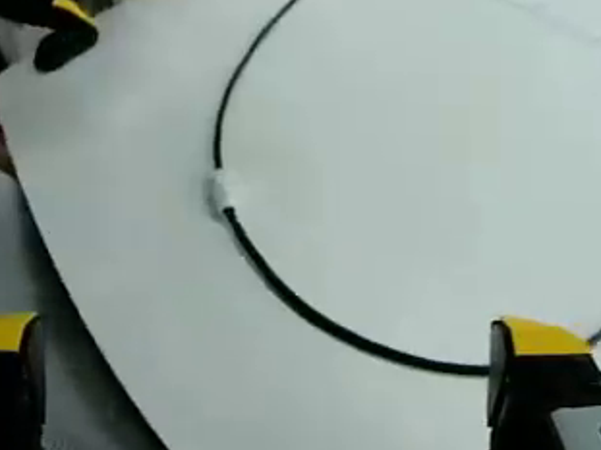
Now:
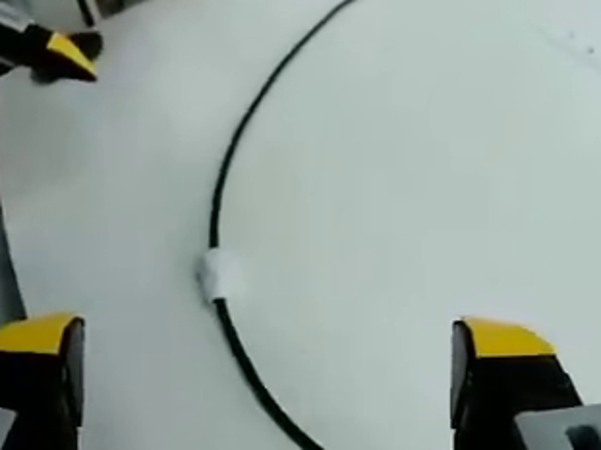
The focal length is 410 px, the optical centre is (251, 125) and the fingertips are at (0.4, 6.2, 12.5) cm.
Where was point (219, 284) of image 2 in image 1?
[227, 196]
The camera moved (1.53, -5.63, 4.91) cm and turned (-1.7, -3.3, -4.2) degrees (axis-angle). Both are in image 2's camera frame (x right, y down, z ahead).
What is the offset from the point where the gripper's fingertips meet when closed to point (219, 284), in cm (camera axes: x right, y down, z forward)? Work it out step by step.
Same point in image 1: (227, 196)
Lens distortion: too large to triangulate
Depth ~ 24.3 cm
Right of the camera ~ -2.0 cm
Down from the camera ~ 10.0 cm
Offset = (right, down, depth) - fingertips = (-2.0, 10.0, 24.3) - (0.4, 6.2, 12.5) = (-2.4, 3.8, 11.8) cm
If I closed now, would that point be between the fingertips? no
